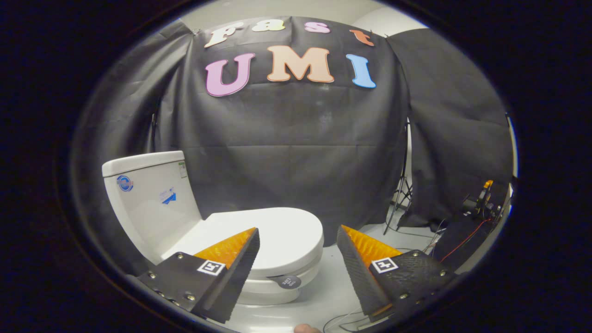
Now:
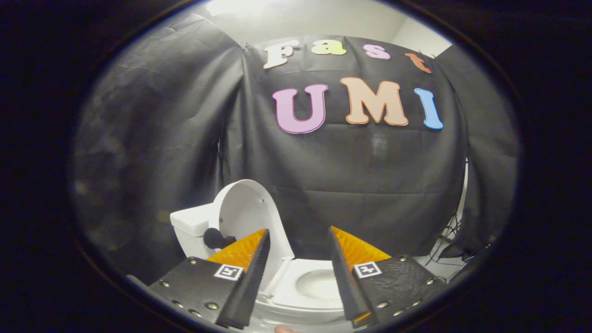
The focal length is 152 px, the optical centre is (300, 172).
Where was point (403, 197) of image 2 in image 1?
[332, 149]
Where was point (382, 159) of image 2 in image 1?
[304, 112]
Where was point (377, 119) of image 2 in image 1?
[299, 77]
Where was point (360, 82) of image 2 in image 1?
[287, 48]
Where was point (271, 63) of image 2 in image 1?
[211, 42]
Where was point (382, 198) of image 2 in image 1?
[307, 151]
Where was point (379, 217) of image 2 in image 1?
[308, 171]
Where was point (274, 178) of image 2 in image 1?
[201, 140]
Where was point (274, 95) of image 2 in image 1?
[207, 67]
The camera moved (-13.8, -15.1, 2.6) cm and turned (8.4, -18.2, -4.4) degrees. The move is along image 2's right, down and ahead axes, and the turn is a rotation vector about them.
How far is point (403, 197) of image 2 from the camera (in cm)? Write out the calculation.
In image 1: (332, 149)
Lens distortion: too large to triangulate
Estimated depth: about 62.8 cm
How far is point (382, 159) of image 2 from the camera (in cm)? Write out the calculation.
In image 1: (304, 112)
Lens distortion: too large to triangulate
Estimated depth: about 65.5 cm
